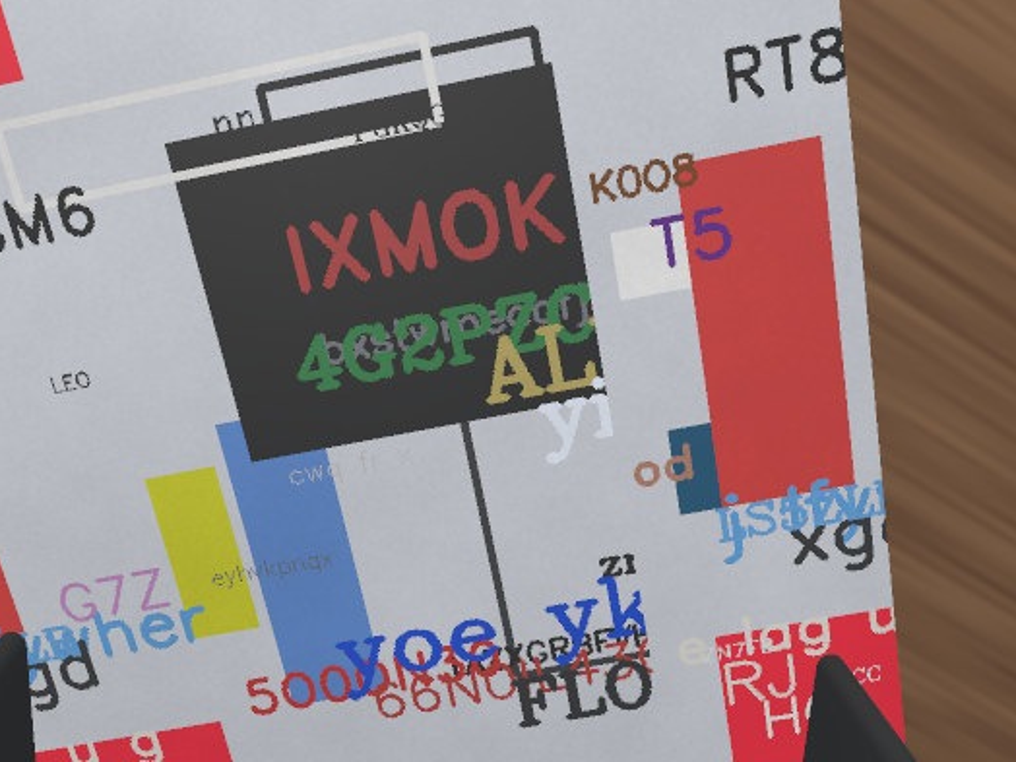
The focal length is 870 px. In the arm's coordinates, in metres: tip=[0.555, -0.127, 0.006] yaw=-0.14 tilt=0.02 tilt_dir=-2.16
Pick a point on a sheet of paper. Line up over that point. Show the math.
Sheet of paper: at (336, 295)
Spot straight below the gripper: (423, 618)
Offset right in the picture ≈ -0.016 m
Offset up in the picture ≈ 0.054 m
Picture right, in the arm's axes = (cos(yaw), sin(yaw)) = (cos(-0.14), sin(-0.14)) = (0.990, -0.140)
Picture up, in the arm's axes = (-sin(yaw), cos(yaw)) = (0.140, 0.990)
Move = offset right × picture right + offset up × picture up = -0.016 × (0.990, -0.140) + 0.054 × (0.140, 0.990) = (-0.008, 0.056) m
Target = tip + move = (0.555, -0.127) + (-0.008, 0.056) = (0.547, -0.071) m
Length of the move = √((-0.008)² + 0.056²) = 0.057 m
Lined up before the move (within 0.02 m)? 0.057 ≥ 0.02, so no
